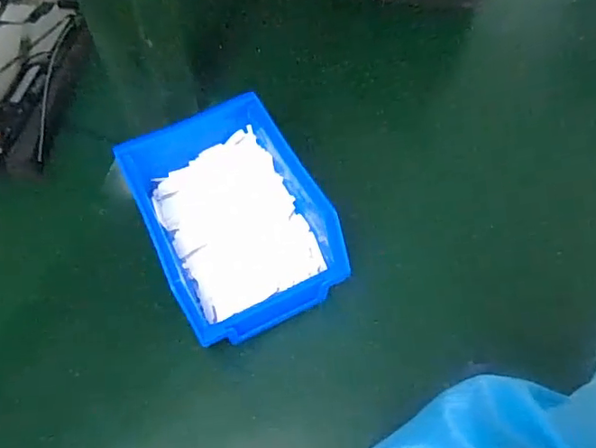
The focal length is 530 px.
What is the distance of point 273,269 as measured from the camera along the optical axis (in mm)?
357

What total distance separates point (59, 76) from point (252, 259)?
25.8cm

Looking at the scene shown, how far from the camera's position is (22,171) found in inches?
16.69

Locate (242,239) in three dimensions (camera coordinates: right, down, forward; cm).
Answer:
(-3.8, 1.1, 36.4)

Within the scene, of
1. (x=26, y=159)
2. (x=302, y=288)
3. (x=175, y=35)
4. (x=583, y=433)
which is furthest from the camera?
(x=175, y=35)

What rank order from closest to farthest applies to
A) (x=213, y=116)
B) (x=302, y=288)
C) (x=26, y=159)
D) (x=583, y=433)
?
1. (x=583, y=433)
2. (x=302, y=288)
3. (x=213, y=116)
4. (x=26, y=159)

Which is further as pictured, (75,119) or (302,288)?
(75,119)

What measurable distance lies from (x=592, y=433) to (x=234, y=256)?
0.723 feet

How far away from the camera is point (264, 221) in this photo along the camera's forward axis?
372 millimetres

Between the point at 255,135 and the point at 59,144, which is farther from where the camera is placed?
the point at 59,144

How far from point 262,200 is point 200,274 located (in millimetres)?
69

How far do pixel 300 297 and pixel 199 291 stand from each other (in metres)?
0.07

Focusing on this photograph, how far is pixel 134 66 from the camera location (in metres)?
0.50

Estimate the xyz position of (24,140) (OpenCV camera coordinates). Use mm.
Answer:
(-227, -69, 432)

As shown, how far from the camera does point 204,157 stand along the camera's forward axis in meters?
0.38

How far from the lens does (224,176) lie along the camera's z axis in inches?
15.13

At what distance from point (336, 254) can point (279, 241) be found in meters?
0.05

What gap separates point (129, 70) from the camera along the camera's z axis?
49.3cm

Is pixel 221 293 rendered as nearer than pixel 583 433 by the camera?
No

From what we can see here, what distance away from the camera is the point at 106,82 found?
1.573 feet

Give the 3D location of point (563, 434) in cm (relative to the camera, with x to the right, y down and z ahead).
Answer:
(12.9, 10.3, 26.8)

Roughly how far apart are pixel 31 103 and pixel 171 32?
0.15 metres

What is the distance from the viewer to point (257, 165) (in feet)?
1.27
